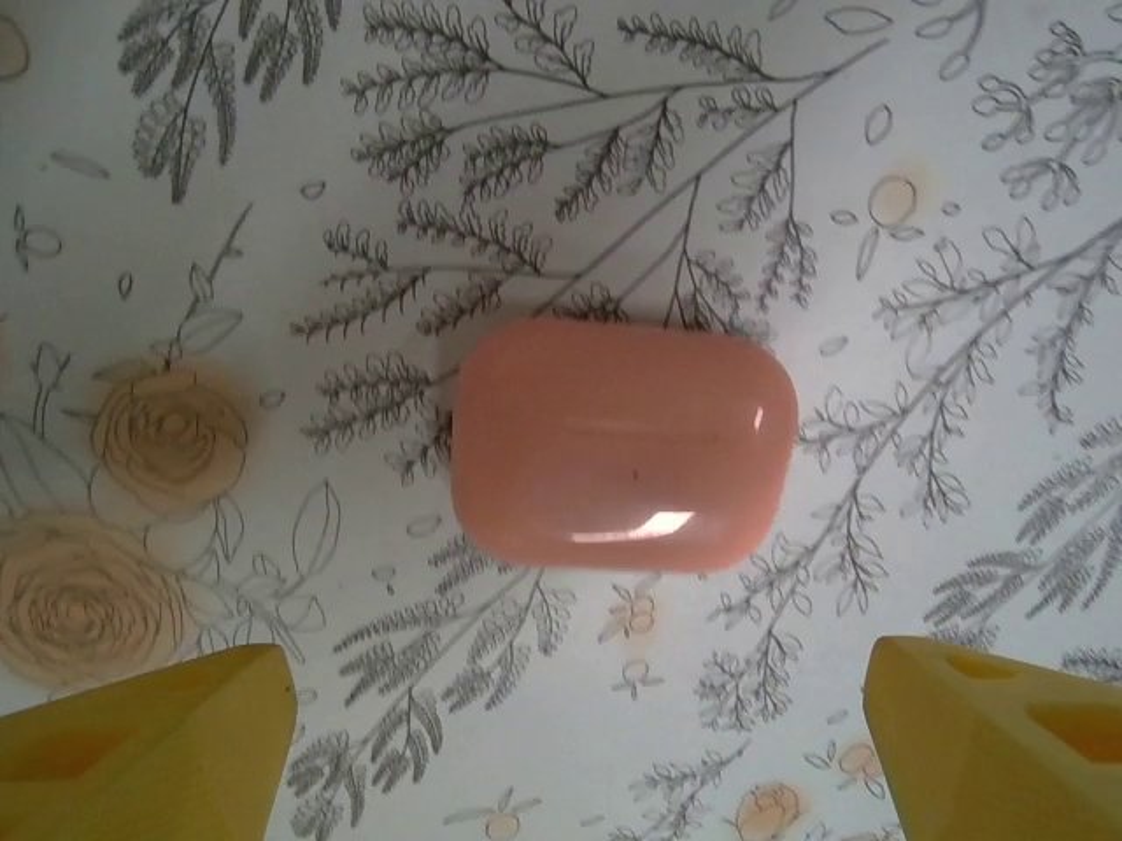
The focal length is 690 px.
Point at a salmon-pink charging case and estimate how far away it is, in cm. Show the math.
Position in the image: (617, 445)
Endpoints: (452, 438), (792, 452)
Span in the image = √((792 − 452)² + (452 − 438)²) = 340 px
Physical span ≈ 5.8 cm
Distance = focal length × physical span ÷ span in the image = 690 × 5.8 ÷ 340 = 11.8 cm
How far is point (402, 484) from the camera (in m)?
0.131
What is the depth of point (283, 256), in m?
0.116
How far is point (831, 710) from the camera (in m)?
0.161
